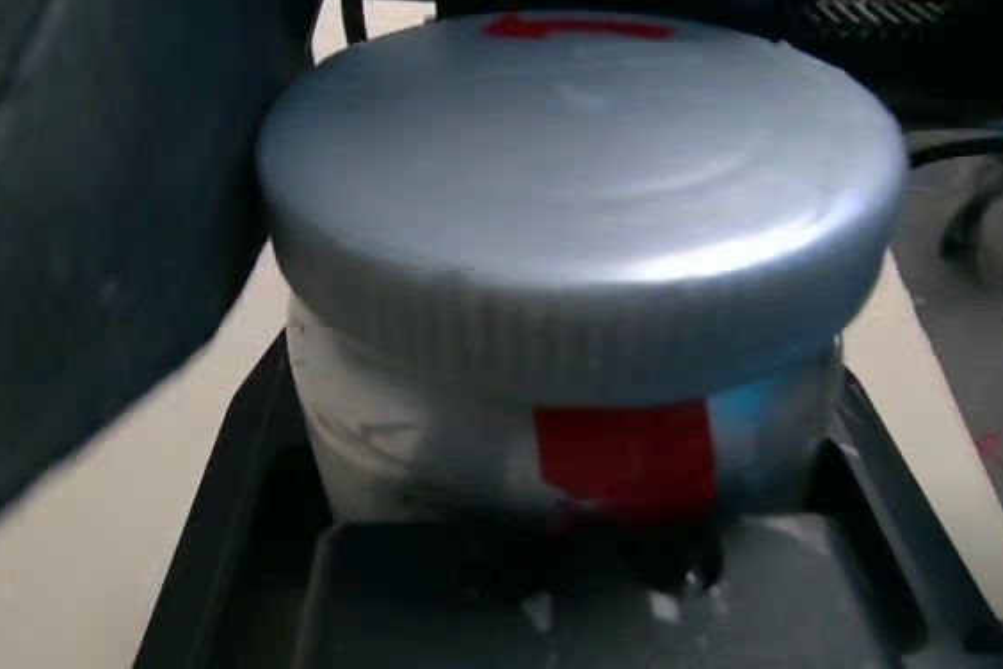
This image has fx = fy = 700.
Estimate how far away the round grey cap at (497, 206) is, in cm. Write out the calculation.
Actual size: about 5.4 cm
Opposite edges: (267, 198), (891, 220)
Size in the image = sqrt((891 - 267)^2 + (220 - 198)^2) = 624 px
Depth = focal length * actual size / size in the image = 700 * 5.4 / 624 = 6.1 cm
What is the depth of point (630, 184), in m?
0.060
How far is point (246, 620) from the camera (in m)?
0.069
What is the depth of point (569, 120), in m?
0.068
